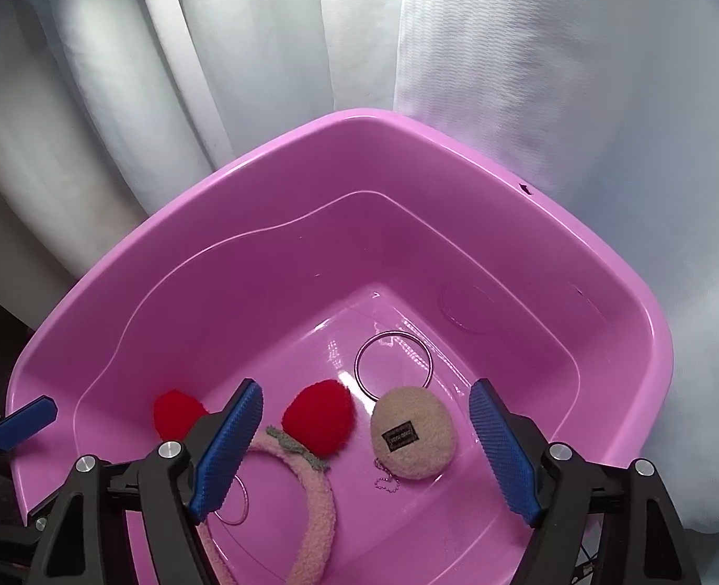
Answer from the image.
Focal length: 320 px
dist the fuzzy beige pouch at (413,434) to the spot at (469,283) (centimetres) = 12
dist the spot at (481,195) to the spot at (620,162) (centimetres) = 9
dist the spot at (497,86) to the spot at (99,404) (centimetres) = 34
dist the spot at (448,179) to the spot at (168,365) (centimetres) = 25
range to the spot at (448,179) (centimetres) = 18
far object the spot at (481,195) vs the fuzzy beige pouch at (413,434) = fuzzy beige pouch at (413,434)
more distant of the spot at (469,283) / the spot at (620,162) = spot at (469,283)
